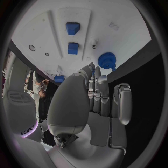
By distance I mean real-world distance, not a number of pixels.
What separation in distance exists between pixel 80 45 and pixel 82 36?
19mm

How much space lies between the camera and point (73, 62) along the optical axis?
165 millimetres

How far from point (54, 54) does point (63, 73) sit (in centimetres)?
13.6

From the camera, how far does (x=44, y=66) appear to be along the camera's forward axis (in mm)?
162

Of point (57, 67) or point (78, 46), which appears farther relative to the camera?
point (57, 67)

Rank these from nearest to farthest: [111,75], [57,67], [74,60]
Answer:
[74,60], [57,67], [111,75]

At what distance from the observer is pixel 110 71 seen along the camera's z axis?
216mm

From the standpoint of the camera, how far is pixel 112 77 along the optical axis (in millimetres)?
289

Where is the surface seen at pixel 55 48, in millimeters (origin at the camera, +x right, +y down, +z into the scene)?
(-73, -72, 93)

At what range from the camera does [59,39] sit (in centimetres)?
8.2

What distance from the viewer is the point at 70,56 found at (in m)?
0.125

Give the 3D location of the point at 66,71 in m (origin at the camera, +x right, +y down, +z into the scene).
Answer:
(-0.094, -0.050, 0.226)

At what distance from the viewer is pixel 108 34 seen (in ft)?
0.232

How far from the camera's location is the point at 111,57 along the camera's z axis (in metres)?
0.114

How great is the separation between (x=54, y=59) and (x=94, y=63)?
0.143m

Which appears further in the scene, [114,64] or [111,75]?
[111,75]

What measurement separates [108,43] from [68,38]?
90 mm
